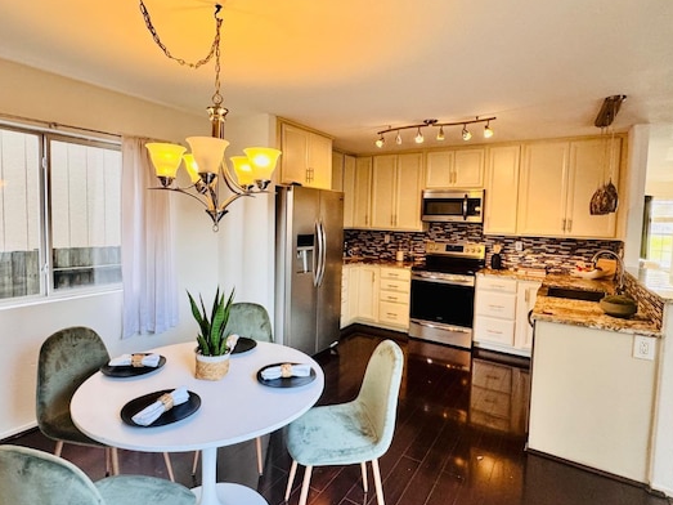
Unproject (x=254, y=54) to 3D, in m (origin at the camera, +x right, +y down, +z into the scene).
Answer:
(-0.48, -1.16, 2.15)

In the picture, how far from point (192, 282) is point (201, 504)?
7.05ft

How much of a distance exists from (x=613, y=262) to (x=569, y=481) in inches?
104

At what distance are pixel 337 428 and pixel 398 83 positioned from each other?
7.10ft

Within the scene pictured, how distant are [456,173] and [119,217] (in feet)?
12.0

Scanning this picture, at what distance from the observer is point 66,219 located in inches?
106

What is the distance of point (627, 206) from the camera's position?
341 cm

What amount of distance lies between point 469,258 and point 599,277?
1371mm

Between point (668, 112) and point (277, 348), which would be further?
point (668, 112)

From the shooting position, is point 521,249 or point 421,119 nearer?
point 421,119

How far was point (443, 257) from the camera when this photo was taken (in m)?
4.93

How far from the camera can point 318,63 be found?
2.25 m

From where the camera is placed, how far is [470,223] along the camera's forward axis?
472cm

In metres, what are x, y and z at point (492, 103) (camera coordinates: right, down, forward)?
(1.23, -1.18, 2.94)

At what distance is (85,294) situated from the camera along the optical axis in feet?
9.22

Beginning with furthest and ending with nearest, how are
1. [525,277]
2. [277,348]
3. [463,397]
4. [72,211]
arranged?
1. [525,277]
2. [463,397]
3. [72,211]
4. [277,348]

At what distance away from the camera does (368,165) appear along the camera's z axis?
519 cm

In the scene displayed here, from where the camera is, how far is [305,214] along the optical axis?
3.64 m

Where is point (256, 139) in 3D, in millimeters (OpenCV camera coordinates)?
(-760, -1075, 3512)

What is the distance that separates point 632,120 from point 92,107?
441 cm

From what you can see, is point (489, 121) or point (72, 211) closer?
point (72, 211)

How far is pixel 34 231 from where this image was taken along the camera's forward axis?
8.32 feet

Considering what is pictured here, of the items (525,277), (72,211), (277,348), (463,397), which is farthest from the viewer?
(525,277)
